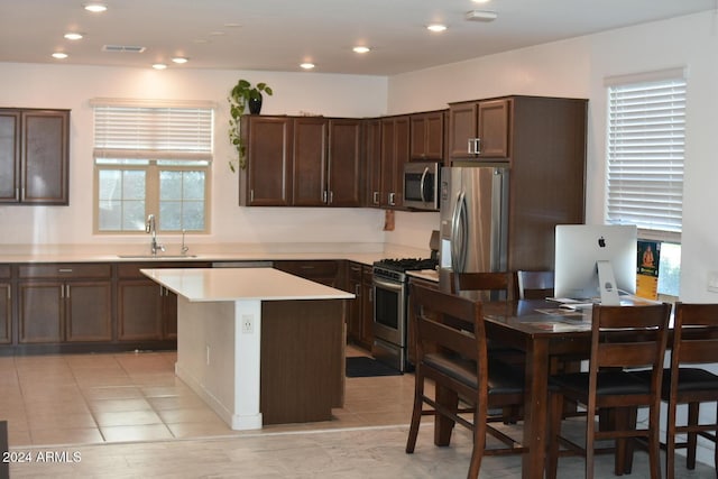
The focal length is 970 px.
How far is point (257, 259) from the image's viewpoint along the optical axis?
874 cm

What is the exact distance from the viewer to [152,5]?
5.68m

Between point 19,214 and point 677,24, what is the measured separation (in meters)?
5.80

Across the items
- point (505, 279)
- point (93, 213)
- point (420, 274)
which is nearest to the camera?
point (505, 279)

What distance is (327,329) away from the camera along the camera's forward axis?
6086 mm

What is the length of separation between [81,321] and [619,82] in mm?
4863

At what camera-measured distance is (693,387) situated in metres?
4.82

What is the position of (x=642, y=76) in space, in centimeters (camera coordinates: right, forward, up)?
(173, 595, 99)

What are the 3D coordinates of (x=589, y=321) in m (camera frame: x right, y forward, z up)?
(1.15, 4.88, -0.41)

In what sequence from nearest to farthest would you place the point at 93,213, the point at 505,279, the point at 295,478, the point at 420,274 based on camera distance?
the point at 295,478 < the point at 505,279 < the point at 420,274 < the point at 93,213

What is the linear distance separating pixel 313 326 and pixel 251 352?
0.44 meters

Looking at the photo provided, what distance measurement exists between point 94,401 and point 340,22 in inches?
118

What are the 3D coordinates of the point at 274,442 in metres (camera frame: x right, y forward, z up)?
(-0.49, 5.61, -1.17)

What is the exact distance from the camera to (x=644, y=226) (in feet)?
19.7

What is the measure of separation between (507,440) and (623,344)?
74 centimetres

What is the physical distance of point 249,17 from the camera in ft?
19.9

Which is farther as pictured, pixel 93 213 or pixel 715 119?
pixel 93 213

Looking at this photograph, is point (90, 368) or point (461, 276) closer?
point (461, 276)

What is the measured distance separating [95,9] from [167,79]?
321 centimetres

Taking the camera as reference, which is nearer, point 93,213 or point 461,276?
point 461,276

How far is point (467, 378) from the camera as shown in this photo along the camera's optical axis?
484cm

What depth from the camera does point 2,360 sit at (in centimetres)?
796

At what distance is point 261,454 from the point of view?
17.6 ft
